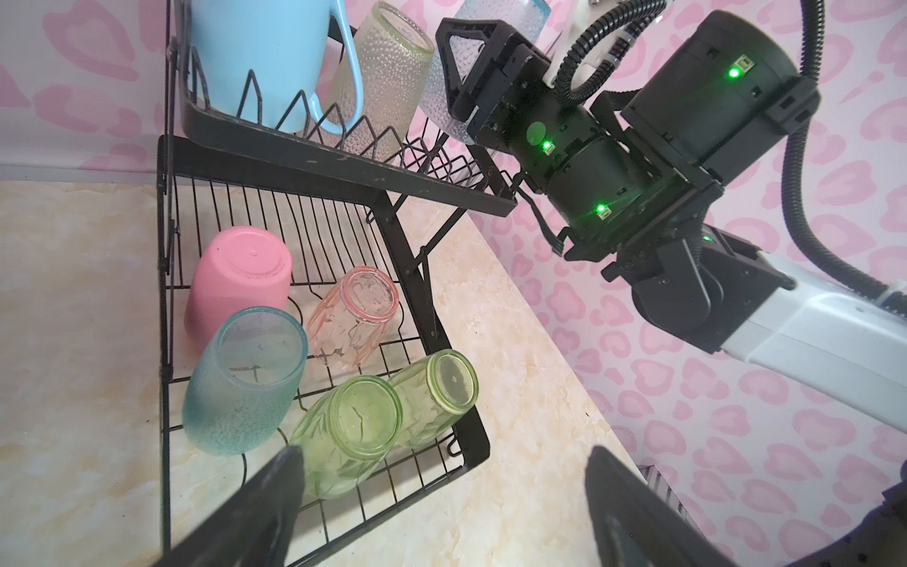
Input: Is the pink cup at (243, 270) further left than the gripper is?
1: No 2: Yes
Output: 2
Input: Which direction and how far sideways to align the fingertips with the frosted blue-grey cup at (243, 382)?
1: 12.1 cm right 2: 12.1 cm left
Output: 2
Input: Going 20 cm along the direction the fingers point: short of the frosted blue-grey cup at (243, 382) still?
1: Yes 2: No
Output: 2
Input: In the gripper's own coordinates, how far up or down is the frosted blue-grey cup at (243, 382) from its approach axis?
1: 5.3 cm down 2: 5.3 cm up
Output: 1
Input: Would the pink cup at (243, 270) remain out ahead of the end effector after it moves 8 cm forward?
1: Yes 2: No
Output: 1
